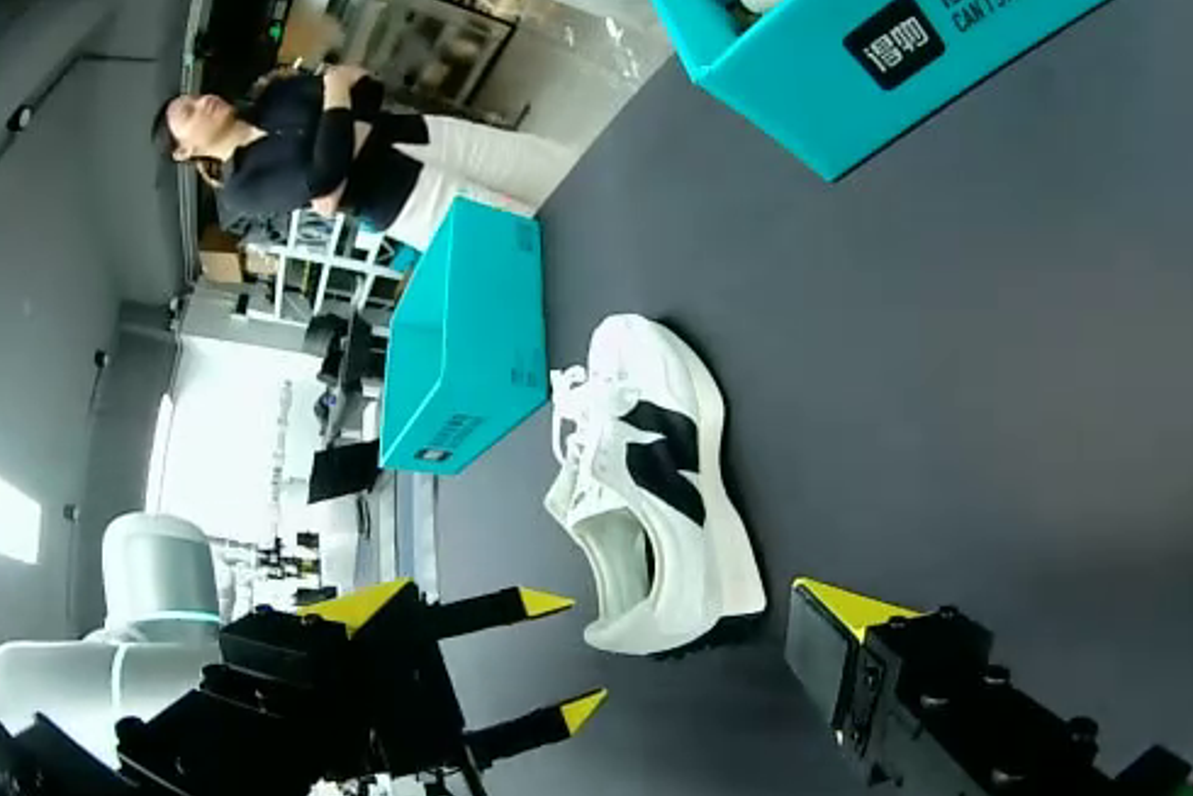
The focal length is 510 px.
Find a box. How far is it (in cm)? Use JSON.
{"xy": [468, 339], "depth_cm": 59.6}
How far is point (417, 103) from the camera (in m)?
3.107
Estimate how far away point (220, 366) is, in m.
3.829
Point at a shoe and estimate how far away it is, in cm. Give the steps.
Position in the image: (648, 412)
Edge pixels: (546, 504), (720, 466)
Apparent size = sqrt((720 - 546)^2 + (504 - 466)^2) = 178 px
True size ≈ 13.2 cm
Distance from the camera = focal length * true size / apparent size = 510 * 13.2 / 178 = 37.8 cm
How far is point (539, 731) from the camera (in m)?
0.254
